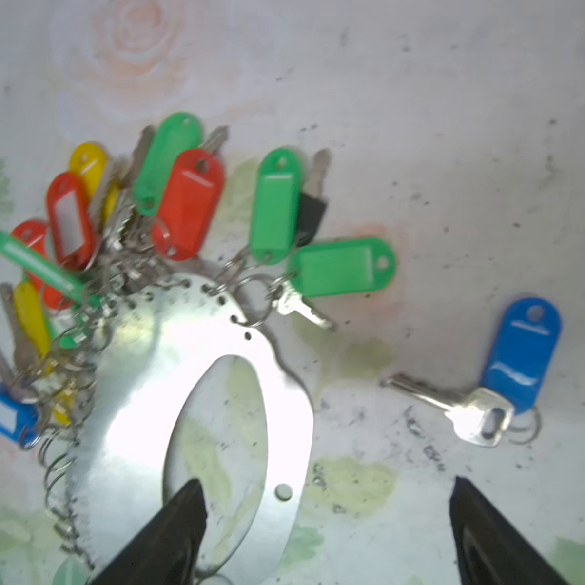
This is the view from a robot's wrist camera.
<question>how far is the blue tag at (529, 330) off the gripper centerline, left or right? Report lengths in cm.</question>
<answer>9 centimetres right</answer>
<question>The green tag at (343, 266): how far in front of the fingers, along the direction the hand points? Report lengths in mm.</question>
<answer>76 millimetres</answer>
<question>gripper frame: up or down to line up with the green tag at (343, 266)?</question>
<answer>up</answer>
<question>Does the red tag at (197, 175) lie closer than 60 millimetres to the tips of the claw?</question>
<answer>no</answer>
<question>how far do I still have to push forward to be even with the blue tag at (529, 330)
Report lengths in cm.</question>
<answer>5 centimetres</answer>
